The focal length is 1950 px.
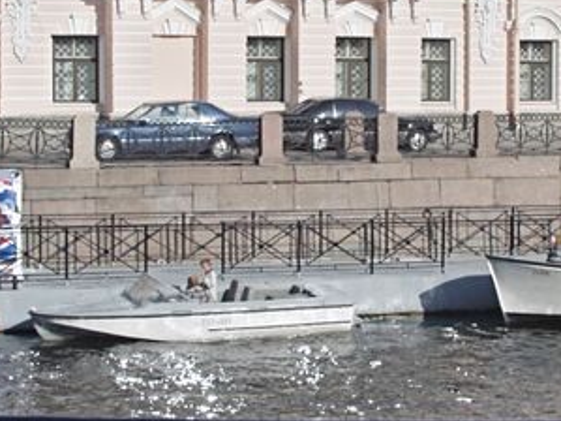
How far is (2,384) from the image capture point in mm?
21332

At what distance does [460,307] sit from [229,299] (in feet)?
13.3

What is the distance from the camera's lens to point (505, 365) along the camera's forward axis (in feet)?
75.4

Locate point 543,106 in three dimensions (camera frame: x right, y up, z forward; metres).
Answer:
(5.17, 2.05, 38.18)

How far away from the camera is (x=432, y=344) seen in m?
24.6

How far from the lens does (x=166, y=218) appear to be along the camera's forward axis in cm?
2867

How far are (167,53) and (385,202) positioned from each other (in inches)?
294

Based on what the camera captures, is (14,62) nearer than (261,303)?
No

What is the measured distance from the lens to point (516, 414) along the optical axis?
64.0 ft

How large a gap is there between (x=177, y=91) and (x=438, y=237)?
26.1ft

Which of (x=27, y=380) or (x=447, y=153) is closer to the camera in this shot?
(x=27, y=380)

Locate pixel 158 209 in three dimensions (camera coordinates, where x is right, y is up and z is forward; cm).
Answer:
(-179, 1, 2874)

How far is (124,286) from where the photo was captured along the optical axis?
1011 inches

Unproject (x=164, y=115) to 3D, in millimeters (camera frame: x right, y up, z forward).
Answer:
(-1895, 1546, 31893)

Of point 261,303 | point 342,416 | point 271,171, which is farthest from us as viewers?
point 271,171

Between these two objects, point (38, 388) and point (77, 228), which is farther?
point (77, 228)

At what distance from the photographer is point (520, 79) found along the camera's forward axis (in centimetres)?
3801

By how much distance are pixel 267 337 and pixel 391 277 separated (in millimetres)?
3457

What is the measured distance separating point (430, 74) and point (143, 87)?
586cm

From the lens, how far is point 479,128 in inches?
1222

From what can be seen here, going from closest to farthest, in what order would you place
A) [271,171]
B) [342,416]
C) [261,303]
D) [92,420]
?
[92,420]
[342,416]
[261,303]
[271,171]

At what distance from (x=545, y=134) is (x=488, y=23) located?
5240 millimetres

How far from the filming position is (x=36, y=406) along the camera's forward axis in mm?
20039
